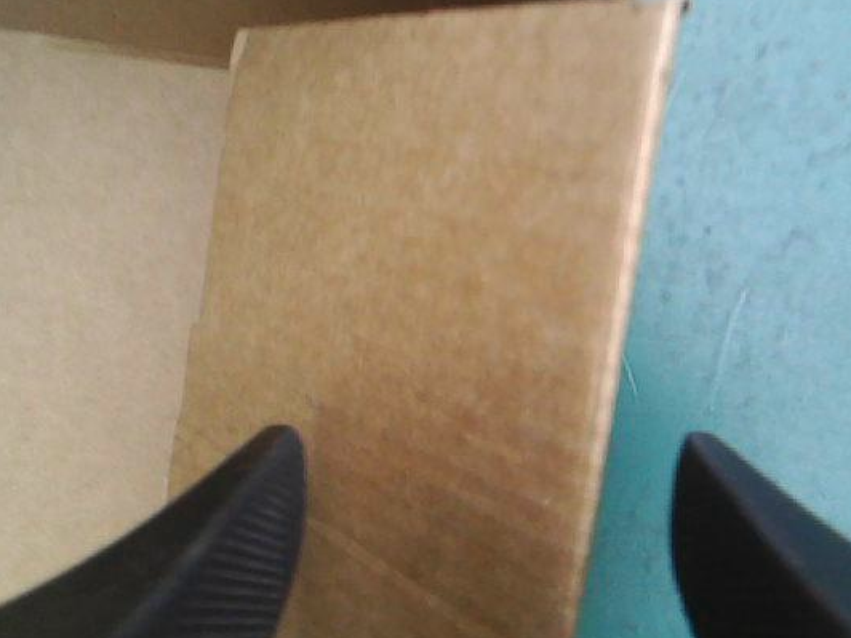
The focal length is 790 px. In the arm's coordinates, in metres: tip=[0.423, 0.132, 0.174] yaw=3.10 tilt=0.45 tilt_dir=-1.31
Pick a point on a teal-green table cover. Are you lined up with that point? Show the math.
Teal-green table cover: at (802, 219)
Spot straight below the gripper: (487, 485)
Offset right in the picture ≈ 0.070 m
Offset up in the picture ≈ 0.055 m
Picture right, in the arm's axes = (cos(yaw), sin(yaw)) = (cos(3.10), sin(3.10)) = (-0.999, 0.042)
Picture up, in the arm's axes = (-sin(yaw), cos(yaw)) = (-0.042, -0.999)
Move = offset right · picture right + offset up · picture up = 0.070 · (-0.999, 0.042) + 0.055 · (-0.042, -0.999) = (-0.072, -0.052) m
New position = tip + move = (0.423, 0.132) + (-0.072, -0.052) = (0.351, 0.080) m
Distance to move = √((-0.072)² + (-0.052)²) = 0.089 m
Lined up (within 0.02 m)? 0.089 ≥ 0.02, so no
